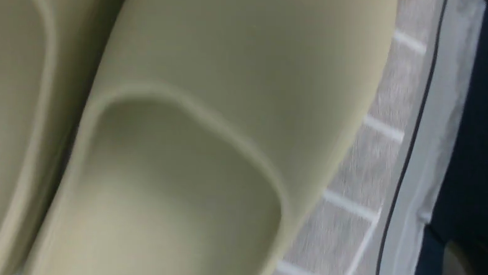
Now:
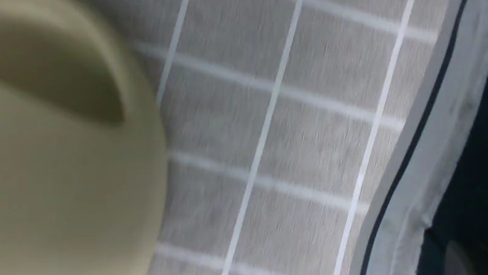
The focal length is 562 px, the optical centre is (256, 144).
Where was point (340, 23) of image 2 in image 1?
out of view
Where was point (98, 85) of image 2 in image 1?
out of view
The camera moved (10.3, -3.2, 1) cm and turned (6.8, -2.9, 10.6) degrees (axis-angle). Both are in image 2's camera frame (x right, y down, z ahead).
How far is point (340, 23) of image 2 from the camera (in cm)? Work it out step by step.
In image 1: out of view, so can't triangulate
Depth by eye ≈ 25.9 cm
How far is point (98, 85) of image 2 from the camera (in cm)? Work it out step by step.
In image 1: out of view, so can't triangulate
Depth by eye ≈ 22.5 cm
